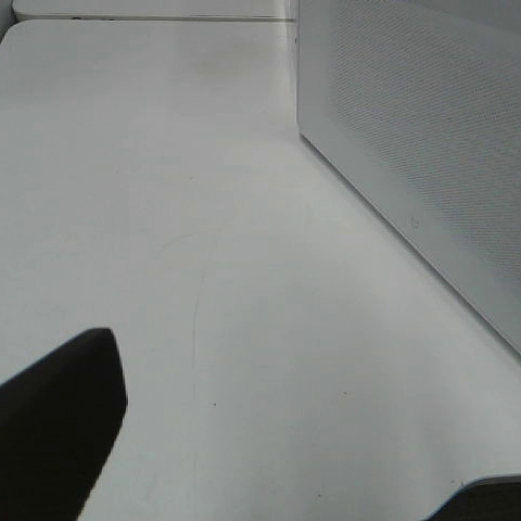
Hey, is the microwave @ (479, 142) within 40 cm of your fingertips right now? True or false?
True.
